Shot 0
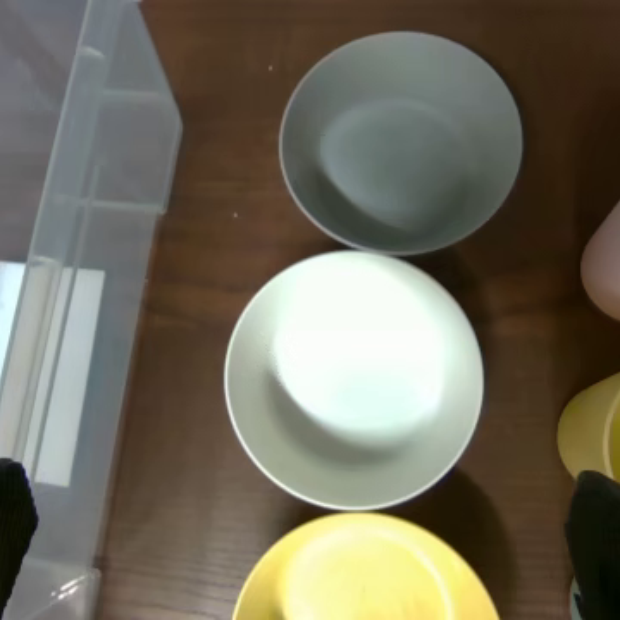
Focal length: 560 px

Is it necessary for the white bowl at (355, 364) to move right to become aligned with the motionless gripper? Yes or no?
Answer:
no
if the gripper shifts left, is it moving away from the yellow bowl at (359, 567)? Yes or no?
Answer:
yes
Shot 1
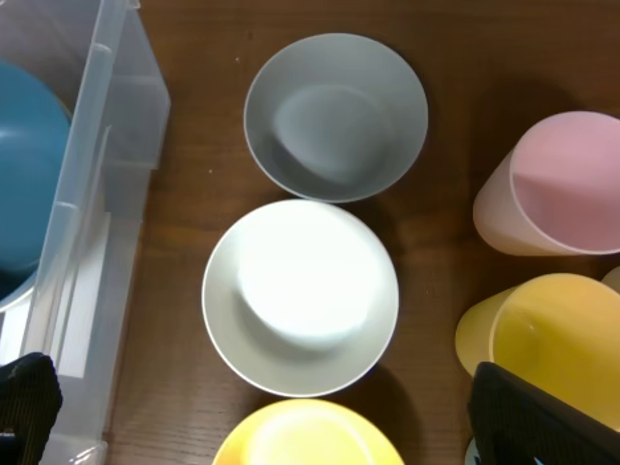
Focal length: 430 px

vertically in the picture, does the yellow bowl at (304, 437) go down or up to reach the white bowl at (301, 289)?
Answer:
up
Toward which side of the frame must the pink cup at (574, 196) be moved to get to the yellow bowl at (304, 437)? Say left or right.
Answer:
left
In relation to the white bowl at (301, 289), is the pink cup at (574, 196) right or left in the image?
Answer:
right
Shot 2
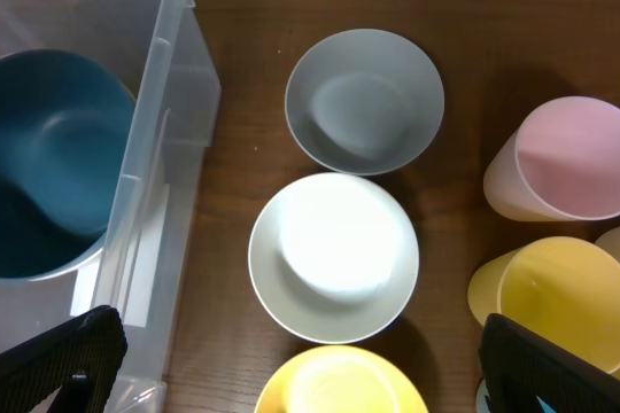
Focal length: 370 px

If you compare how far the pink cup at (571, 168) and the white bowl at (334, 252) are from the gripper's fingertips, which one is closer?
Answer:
the white bowl
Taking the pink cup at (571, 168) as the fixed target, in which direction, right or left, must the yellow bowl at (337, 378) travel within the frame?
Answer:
right
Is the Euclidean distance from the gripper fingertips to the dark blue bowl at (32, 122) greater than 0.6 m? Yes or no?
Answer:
no
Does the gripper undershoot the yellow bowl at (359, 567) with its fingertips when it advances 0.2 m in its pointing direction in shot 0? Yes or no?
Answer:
no
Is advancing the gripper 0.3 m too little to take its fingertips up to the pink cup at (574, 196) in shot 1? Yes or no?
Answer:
no
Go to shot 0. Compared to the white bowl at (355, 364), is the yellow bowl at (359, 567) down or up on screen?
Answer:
down
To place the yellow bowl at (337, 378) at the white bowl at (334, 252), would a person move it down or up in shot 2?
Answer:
up
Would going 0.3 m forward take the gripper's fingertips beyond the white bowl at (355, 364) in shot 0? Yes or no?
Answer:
yes
